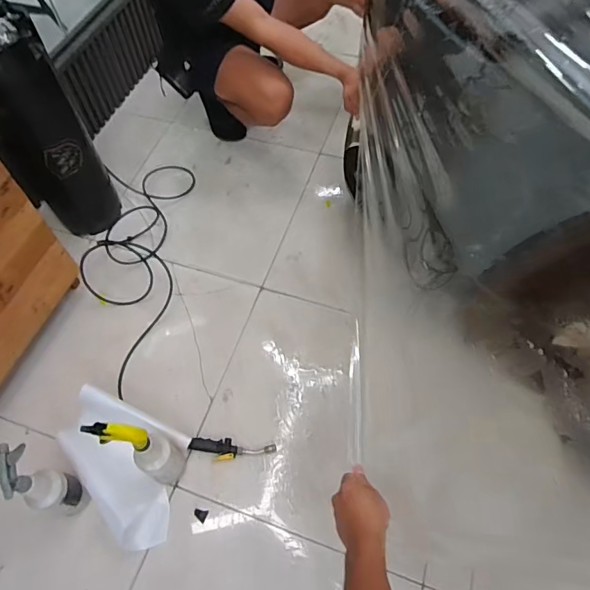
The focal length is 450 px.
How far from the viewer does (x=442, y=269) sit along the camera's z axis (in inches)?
47.75

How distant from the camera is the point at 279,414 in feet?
3.816

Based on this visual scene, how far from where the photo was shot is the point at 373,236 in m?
1.250

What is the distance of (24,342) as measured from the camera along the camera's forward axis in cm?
113.2

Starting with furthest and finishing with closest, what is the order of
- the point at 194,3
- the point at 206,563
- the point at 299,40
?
1. the point at 194,3
2. the point at 299,40
3. the point at 206,563

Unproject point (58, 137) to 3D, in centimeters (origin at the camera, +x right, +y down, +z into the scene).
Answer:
(-65.7, -43.4, 121.7)

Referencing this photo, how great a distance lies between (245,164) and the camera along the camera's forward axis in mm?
1581

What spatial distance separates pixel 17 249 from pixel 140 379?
1.446 ft

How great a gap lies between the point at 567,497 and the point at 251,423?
28.32 inches

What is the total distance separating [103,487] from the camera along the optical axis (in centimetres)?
98.6

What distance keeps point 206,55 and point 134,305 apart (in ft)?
2.583

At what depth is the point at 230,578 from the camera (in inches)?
40.58

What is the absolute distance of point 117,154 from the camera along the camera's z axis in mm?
1757

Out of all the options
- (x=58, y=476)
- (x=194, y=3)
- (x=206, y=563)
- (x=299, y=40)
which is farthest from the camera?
(x=194, y=3)

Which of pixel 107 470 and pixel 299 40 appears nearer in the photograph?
pixel 107 470

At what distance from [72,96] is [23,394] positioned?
0.954 m

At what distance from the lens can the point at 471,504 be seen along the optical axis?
1017 mm

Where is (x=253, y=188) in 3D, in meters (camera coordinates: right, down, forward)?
(-0.148, -0.362, 1.541)

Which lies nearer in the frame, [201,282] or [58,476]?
[58,476]

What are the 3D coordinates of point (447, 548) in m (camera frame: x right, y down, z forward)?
(0.330, 0.557, 0.987)

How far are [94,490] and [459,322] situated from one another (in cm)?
99.0

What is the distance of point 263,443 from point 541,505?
630 mm
